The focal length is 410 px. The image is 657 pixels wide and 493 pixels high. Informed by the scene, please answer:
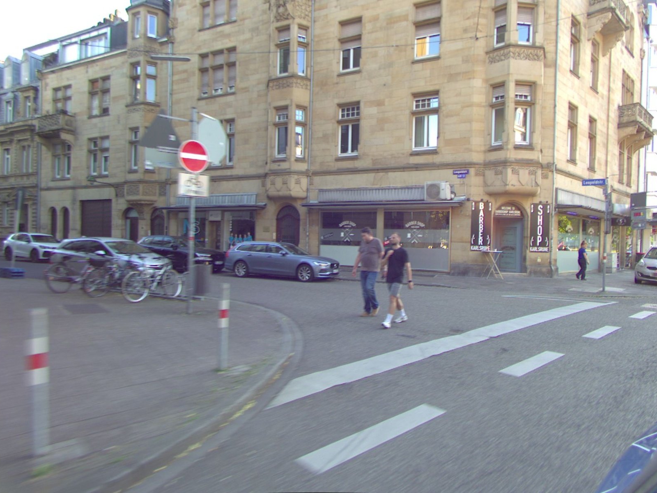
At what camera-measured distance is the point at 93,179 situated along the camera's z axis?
26.8 meters

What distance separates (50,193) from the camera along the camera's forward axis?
28.8 meters

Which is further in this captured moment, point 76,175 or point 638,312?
point 76,175

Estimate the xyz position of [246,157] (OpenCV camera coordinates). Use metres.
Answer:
(-4.39, -4.57, 21.65)

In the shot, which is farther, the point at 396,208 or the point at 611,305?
the point at 396,208

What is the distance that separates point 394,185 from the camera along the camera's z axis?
18.3 meters

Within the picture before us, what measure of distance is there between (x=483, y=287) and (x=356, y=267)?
24.8 feet

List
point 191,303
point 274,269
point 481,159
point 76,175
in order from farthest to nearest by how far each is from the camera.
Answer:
1. point 76,175
2. point 481,159
3. point 274,269
4. point 191,303

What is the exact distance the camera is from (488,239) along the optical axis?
17073 mm

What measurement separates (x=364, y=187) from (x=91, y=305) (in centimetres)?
1302

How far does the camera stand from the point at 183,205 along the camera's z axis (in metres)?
23.3

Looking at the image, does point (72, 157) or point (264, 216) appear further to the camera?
point (72, 157)

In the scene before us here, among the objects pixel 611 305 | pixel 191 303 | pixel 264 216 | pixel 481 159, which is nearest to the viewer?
pixel 191 303

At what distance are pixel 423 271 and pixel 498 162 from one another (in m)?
5.22

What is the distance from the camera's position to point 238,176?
2180cm

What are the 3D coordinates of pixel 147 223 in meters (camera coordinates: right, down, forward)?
(-11.19, -1.37, 24.91)

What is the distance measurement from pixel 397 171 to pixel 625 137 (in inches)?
642

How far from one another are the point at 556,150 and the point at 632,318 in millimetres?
10857

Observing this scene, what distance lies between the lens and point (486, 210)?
55.8 ft

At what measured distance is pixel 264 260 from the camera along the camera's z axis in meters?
15.9

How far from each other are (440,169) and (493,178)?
7.33 ft

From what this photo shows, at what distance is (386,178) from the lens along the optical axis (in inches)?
725

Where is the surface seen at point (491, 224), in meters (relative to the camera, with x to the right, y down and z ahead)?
(6.75, -0.86, 17.06)
